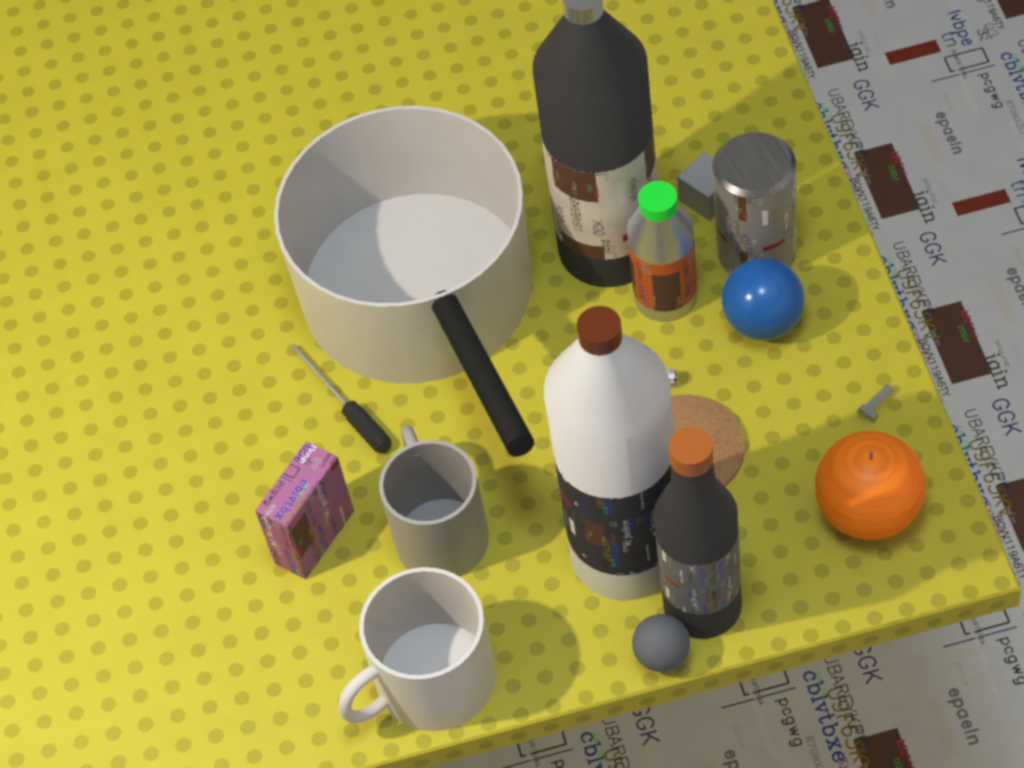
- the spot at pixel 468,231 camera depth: 2.11m
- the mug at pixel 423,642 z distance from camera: 1.90m
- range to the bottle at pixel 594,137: 1.90m
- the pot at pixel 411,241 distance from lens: 2.11m
